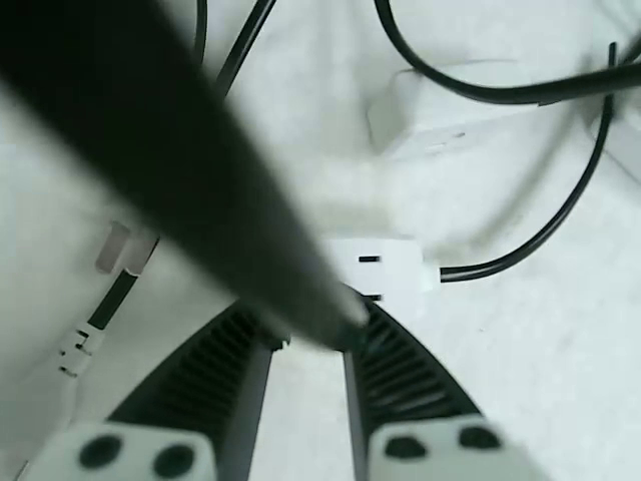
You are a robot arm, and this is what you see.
Operator: camera distance: pixel (298, 69) less than pixel (45, 411)? Yes or no?
Robot: no
Operator: Depth-wise, which is further back, pixel (196, 20) or pixel (582, 26)?
Robot: pixel (582, 26)
Operator: What's the spatial distance between pixel (196, 20) and pixel (298, 69)? (in inches) Leave out the unit.
Robot: 1.4
Operator: What's the depth to pixel (352, 205)? (in inches) Leave out the unit.
Robot: 6.0
